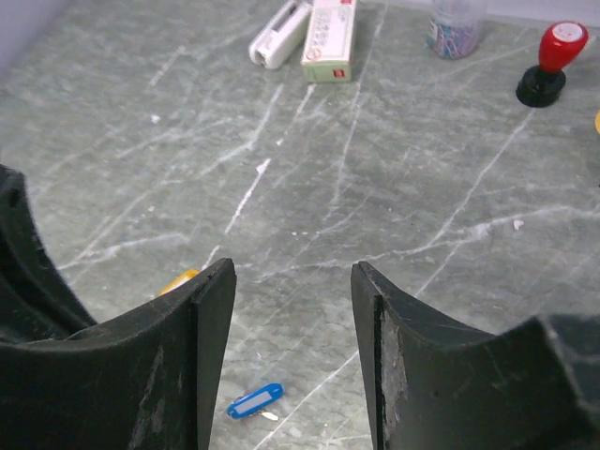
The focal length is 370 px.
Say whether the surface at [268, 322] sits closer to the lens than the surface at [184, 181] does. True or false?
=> True.
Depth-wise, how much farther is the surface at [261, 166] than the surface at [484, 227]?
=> Approximately 76 millimetres.
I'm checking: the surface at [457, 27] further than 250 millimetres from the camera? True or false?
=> True.
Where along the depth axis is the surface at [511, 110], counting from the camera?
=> Approximately 386 millimetres.
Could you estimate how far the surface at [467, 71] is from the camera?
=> Approximately 418 millimetres.
